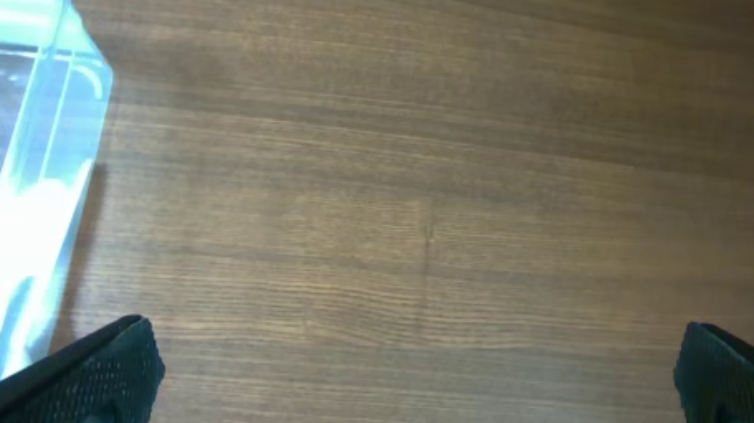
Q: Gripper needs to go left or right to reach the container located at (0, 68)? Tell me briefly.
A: Going by the photo, left.
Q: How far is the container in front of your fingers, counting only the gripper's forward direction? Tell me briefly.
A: The container is 27.9 cm ahead.
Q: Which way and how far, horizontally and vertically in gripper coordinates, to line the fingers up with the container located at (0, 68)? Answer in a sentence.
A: The gripper should go 28.6 cm to the left and 2.9 cm down.
